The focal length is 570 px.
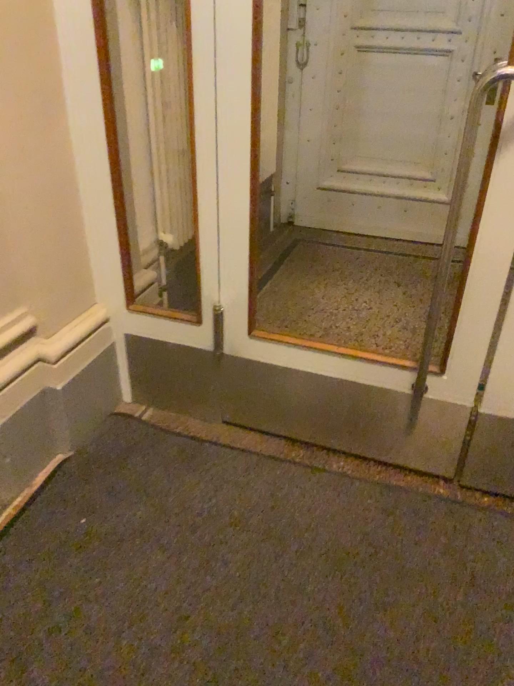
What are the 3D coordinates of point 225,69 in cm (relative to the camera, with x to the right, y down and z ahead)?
(-8, -70, 150)

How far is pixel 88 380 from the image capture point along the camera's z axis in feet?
6.60

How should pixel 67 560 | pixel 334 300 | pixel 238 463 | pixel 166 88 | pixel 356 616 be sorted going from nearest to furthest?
pixel 356 616 → pixel 67 560 → pixel 238 463 → pixel 166 88 → pixel 334 300

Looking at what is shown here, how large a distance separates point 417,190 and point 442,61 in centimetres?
75

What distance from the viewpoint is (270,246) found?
3.77 m

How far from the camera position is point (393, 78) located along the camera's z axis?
344 centimetres

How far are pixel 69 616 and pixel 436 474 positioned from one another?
118 centimetres

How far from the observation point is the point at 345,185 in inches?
152

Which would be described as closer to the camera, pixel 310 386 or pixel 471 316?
pixel 471 316

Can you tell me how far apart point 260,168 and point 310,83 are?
61 cm

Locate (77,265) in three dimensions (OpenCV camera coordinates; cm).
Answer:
(-59, -23, 188)

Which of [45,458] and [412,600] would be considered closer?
[412,600]

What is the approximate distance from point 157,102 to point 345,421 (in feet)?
4.75

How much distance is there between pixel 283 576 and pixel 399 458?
1.89 feet

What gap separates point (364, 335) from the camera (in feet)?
9.23

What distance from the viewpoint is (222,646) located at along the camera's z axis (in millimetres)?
1400

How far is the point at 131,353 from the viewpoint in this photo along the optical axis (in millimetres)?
2113

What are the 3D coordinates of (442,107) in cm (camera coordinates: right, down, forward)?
(111, -137, 341)

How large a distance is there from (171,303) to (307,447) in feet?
3.77

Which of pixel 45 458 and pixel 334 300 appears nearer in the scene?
pixel 45 458

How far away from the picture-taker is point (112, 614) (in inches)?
57.7

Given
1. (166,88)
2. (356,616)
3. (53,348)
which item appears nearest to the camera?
(356,616)

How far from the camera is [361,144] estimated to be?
12.2ft
